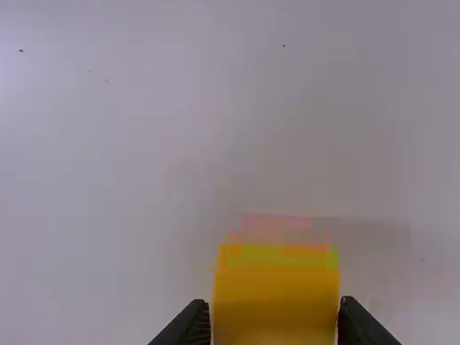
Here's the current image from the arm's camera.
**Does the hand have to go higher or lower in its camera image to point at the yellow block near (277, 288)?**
Up in the wrist-cam view.

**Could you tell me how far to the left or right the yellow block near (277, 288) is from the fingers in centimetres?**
Should be 0.1 centimeters right.

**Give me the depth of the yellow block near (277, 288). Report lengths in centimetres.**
Looks like 9.0 centimeters.

